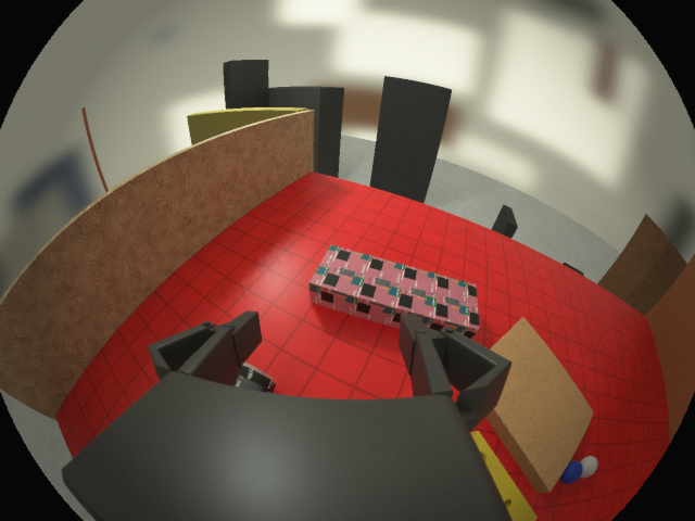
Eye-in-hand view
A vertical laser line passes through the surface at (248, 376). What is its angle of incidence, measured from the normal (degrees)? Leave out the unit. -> 27
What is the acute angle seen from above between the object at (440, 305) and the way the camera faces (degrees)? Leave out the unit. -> 77
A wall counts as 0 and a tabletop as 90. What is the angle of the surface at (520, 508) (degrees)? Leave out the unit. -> 90
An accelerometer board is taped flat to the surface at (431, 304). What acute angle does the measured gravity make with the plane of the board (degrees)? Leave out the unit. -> 90
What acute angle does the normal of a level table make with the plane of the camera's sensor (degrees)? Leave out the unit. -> 44
